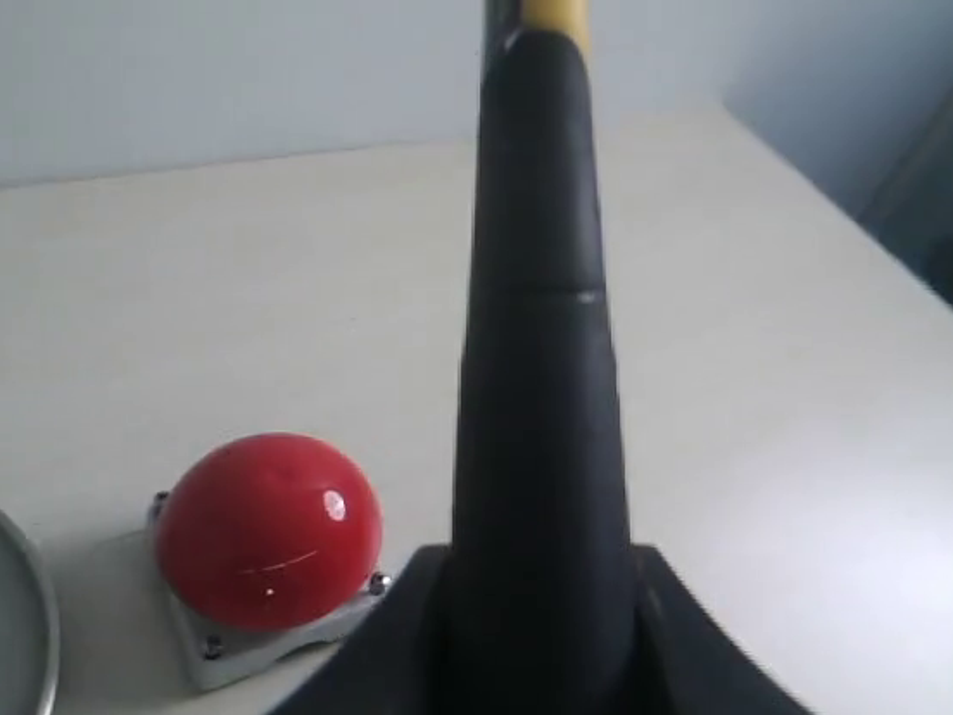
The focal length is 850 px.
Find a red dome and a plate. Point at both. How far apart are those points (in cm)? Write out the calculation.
Red dome: at (266, 543), depth ≈ 33.4 cm
Plate: at (21, 605), depth ≈ 34.1 cm
Difference across the image ≈ 10.2 cm
Depth difference = 34.1 - 33.4 = 0.7 cm
Straight-line distance = √(difference across the image² + depth difference²) = √(10.2² + 0.7²) = 10.2 cm
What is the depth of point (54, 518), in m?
0.382
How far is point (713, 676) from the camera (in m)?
0.082
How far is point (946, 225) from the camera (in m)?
1.597
